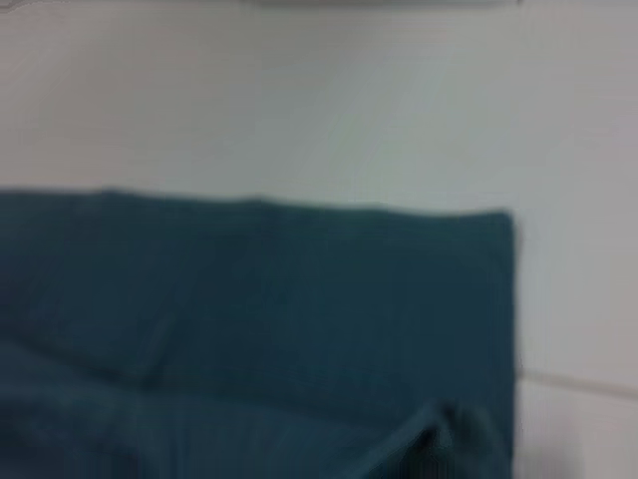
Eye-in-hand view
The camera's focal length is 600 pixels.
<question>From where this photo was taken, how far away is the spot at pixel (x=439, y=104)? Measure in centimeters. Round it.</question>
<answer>61 centimeters</answer>
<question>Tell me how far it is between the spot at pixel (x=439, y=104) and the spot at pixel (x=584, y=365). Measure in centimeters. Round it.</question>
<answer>33 centimeters</answer>
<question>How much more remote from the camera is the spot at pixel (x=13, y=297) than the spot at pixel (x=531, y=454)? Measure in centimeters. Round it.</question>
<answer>14 centimeters</answer>
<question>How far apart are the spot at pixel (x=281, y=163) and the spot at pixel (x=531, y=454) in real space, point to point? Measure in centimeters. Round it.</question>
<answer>34 centimeters</answer>
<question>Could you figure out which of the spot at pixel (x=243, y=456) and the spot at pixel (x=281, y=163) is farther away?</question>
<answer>The spot at pixel (x=281, y=163)</answer>
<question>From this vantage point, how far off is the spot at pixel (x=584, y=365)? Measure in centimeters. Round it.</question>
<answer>36 centimeters</answer>
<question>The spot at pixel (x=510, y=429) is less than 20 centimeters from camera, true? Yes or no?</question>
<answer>No</answer>
